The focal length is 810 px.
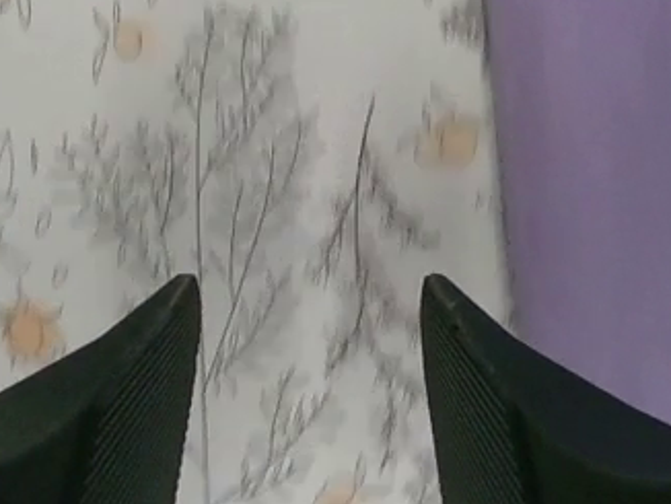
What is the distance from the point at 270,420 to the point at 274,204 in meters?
0.062

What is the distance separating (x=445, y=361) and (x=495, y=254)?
103 mm

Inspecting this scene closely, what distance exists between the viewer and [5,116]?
222mm

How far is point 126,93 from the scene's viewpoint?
8.59 inches

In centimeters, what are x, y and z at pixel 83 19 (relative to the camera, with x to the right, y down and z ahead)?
(-6.9, -6.4, 21.5)

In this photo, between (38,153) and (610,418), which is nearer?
(610,418)

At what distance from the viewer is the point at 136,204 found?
0.224 m

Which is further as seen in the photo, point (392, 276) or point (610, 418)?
point (392, 276)

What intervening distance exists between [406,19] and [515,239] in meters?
0.065

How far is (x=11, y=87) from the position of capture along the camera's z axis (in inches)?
8.67

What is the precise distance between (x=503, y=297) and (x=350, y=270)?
0.138 ft

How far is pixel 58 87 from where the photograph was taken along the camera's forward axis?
219 millimetres

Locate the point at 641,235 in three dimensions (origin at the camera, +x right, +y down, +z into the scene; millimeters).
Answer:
(81, -5, 216)

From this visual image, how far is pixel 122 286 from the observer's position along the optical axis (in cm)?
23.0

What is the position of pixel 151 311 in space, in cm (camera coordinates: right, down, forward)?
(-2.8, 0.9, 12.4)

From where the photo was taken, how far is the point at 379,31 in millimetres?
210

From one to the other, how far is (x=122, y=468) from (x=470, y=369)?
0.043m

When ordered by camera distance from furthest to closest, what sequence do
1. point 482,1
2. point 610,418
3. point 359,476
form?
point 359,476 → point 482,1 → point 610,418

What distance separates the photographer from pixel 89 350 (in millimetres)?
106

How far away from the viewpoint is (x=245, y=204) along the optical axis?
8.75 inches

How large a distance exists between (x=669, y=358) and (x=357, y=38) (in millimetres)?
121

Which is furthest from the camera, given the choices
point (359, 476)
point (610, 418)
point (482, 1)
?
point (359, 476)
